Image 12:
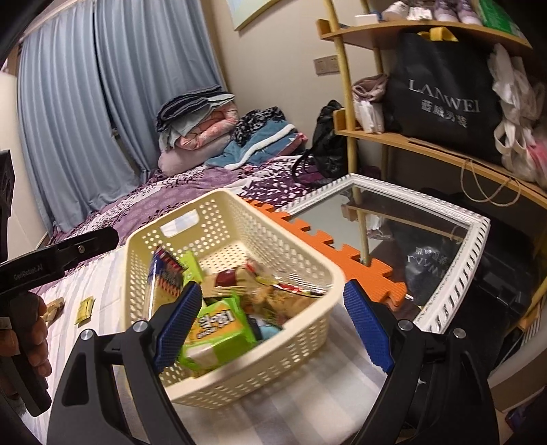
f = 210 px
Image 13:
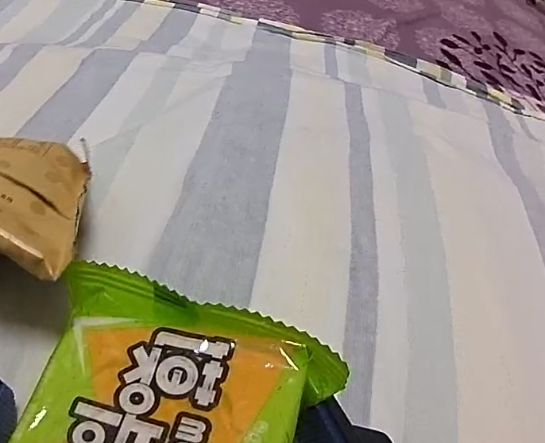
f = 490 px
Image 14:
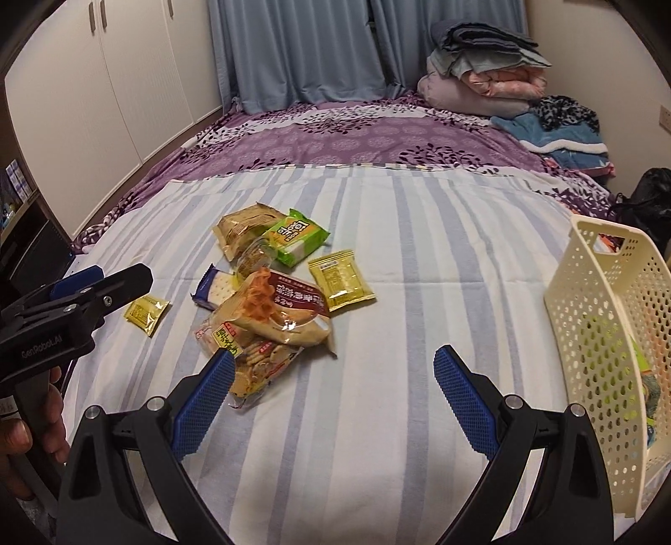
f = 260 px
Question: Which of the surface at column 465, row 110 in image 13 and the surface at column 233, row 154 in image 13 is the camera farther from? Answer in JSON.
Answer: {"value": "surface at column 465, row 110 in image 13"}

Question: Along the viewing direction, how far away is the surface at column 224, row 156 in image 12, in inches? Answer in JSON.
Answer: {"value_in": 52.3}

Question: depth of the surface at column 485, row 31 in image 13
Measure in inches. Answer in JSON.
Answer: {"value_in": 23.6}

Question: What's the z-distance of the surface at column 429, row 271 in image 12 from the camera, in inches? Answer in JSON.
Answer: {"value_in": 9.5}

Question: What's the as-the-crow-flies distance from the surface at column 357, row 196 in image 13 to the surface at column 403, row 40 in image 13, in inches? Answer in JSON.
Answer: {"value_in": 14.7}

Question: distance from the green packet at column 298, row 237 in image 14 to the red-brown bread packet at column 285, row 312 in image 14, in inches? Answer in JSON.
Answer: {"value_in": 4.8}

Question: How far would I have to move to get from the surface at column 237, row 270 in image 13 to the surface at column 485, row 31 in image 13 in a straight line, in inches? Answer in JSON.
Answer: {"value_in": 24.0}

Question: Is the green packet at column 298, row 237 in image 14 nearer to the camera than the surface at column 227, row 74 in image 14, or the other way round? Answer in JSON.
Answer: {"value": "green packet at column 298, row 237 in image 14"}

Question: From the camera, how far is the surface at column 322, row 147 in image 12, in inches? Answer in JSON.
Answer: {"value_in": 29.0}

